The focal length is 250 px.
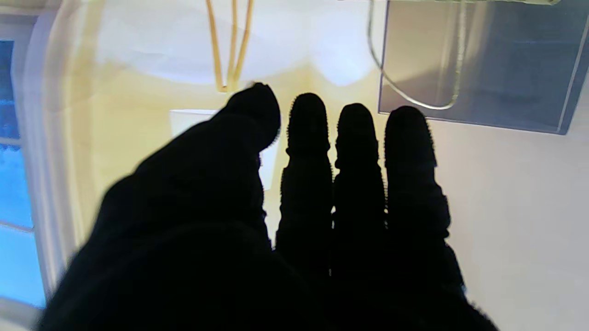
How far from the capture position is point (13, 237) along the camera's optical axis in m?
0.622

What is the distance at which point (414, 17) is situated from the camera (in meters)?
0.446

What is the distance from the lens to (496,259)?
0.530m

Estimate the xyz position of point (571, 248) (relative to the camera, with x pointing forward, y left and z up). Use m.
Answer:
(0.488, -0.546, -0.174)

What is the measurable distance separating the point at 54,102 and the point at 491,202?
0.959m

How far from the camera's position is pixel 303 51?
0.516 metres

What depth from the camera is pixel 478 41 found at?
433 millimetres

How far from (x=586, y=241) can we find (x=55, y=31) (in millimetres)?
1193

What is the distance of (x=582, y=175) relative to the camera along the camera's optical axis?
454mm

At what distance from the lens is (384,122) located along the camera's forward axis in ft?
1.680

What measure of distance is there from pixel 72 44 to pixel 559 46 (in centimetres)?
95.8

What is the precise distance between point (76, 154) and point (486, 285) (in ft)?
3.176

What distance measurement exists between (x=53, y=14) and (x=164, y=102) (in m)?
0.314

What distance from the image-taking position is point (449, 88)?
462 millimetres

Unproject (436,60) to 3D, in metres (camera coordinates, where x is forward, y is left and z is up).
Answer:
(0.456, -0.254, 0.184)

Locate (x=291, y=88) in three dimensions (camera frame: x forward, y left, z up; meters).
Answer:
(0.543, 0.010, 0.160)

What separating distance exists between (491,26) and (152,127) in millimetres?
695

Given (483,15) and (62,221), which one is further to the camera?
(62,221)

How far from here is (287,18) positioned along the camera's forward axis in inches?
19.82
